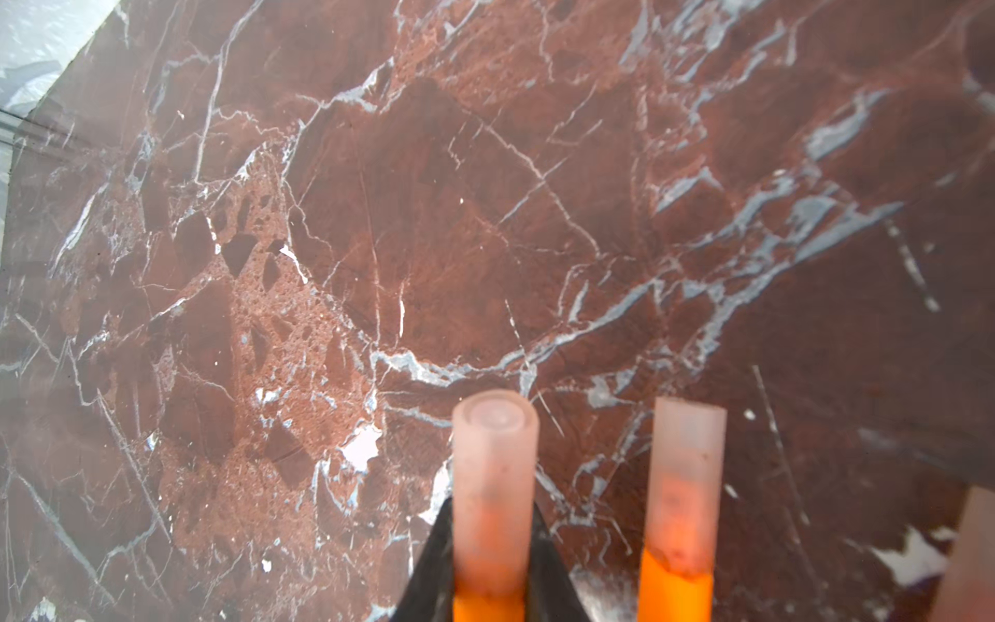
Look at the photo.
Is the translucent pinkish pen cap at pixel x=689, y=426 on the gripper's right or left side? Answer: Right
